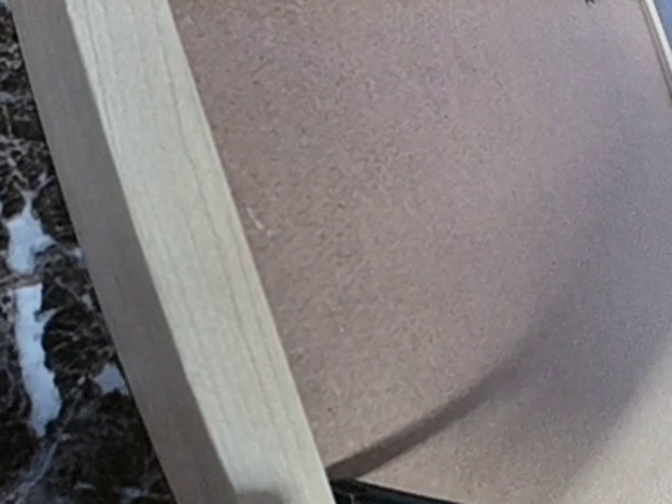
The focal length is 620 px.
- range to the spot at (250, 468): 9.5 centimeters.
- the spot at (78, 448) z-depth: 9.8 centimeters.
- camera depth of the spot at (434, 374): 14.2 centimeters.
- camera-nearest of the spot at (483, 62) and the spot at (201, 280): The spot at (201, 280).
